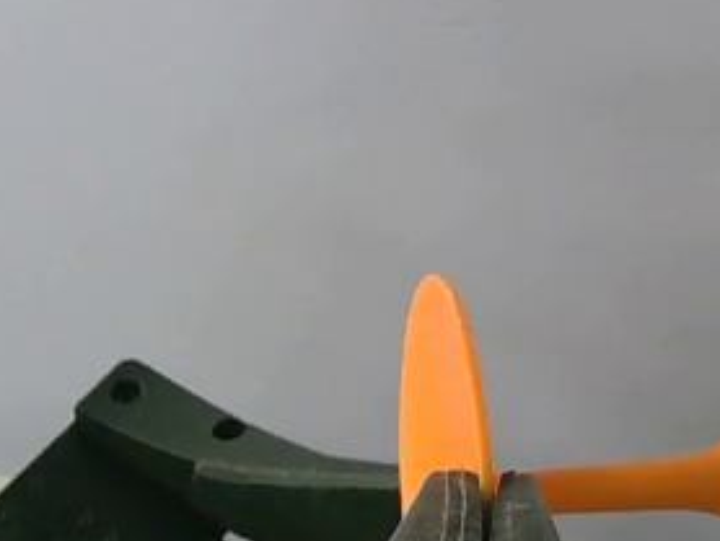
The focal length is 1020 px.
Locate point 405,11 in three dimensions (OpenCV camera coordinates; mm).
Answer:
(23, -122, 497)

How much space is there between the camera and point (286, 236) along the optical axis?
55.8cm

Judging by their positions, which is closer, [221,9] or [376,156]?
[221,9]

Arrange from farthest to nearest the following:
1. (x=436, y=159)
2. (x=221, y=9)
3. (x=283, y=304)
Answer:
1. (x=283, y=304)
2. (x=436, y=159)
3. (x=221, y=9)

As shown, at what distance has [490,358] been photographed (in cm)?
59.3

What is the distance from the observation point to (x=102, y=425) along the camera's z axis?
0.26 m

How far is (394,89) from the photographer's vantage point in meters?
0.52

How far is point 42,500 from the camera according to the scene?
253mm

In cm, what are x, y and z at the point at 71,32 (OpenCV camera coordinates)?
(-13.1, -10.9, 50.9)

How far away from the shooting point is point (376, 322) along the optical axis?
1.914ft

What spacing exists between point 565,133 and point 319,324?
0.574ft

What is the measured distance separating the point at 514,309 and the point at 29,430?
0.961 feet

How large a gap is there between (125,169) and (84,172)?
20 mm

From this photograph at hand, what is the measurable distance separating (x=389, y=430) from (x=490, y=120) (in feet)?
0.68

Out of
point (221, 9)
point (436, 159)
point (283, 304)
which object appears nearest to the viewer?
point (221, 9)

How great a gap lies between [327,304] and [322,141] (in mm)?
97

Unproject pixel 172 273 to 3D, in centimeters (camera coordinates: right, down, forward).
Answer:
(-9.9, 0.3, 57.1)

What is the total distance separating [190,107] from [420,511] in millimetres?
426

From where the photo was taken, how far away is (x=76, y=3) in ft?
1.65

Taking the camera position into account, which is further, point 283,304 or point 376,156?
point 283,304

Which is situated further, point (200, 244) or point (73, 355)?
point (73, 355)

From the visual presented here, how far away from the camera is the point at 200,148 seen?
21.07 inches

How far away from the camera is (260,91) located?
51.9 cm
